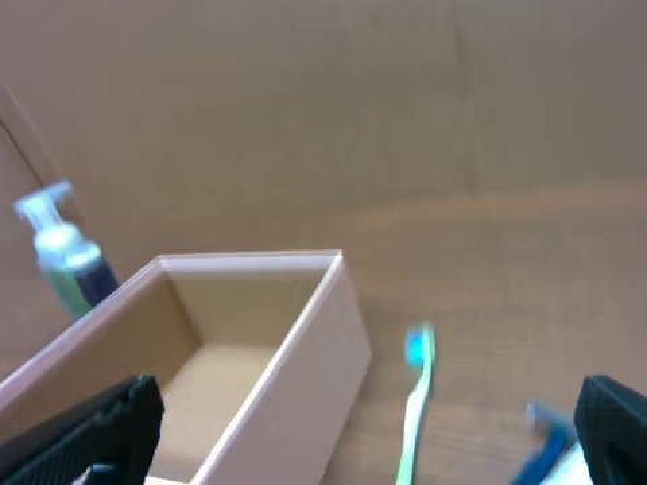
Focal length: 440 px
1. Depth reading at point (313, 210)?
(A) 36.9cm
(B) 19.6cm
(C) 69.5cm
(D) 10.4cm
C
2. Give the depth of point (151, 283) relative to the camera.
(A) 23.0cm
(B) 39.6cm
B
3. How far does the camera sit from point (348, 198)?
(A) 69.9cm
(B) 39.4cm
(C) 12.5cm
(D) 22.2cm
A
